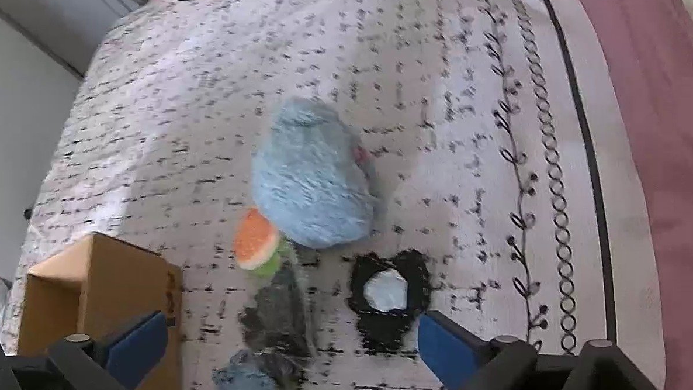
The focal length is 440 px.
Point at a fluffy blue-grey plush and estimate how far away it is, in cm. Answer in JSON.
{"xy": [313, 191], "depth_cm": 26.1}
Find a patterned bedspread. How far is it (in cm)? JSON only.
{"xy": [420, 6], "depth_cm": 37.2}
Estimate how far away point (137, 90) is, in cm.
60.3
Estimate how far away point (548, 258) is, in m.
0.236
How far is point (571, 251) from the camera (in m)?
0.231
